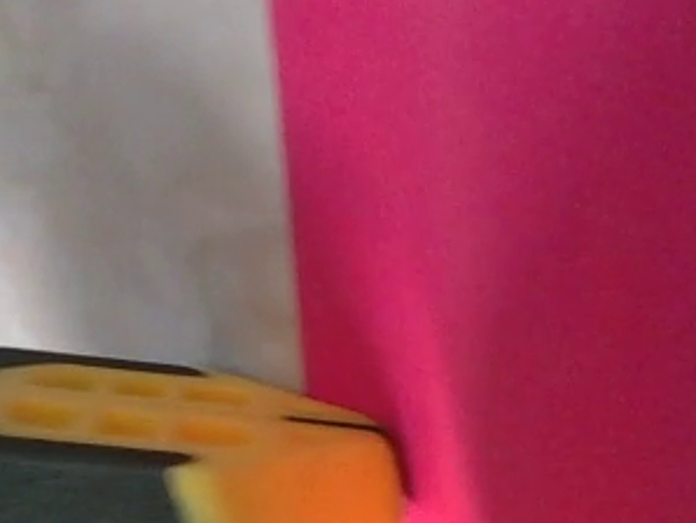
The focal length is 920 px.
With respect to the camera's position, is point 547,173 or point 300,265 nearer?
point 547,173

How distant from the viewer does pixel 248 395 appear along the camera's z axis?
0.482 ft

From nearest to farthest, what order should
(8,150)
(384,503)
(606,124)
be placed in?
(606,124)
(384,503)
(8,150)

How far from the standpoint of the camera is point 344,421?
14.0cm

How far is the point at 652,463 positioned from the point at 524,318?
23 mm

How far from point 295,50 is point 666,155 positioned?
0.06 metres

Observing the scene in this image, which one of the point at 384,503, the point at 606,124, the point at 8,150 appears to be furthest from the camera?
the point at 8,150

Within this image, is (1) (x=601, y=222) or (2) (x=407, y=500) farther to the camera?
(2) (x=407, y=500)

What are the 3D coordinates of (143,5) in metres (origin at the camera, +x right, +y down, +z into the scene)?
(-0.035, -0.044, 0.157)

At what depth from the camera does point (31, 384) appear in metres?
0.14

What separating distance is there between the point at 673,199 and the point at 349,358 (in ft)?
0.20

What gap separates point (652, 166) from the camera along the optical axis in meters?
0.10

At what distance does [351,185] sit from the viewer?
13.5 centimetres

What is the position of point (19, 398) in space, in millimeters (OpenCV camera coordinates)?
(-47, 20, 129)

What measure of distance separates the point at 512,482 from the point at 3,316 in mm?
150

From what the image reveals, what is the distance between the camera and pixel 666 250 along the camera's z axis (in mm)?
105

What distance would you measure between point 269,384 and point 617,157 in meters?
0.08

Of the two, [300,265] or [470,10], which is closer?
[470,10]

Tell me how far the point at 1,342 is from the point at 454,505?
14.4 centimetres

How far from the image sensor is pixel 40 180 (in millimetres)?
198

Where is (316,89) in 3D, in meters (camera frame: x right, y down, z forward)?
(-0.005, -0.025, 0.135)

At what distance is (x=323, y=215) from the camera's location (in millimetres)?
141

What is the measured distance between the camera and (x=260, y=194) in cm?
14.9
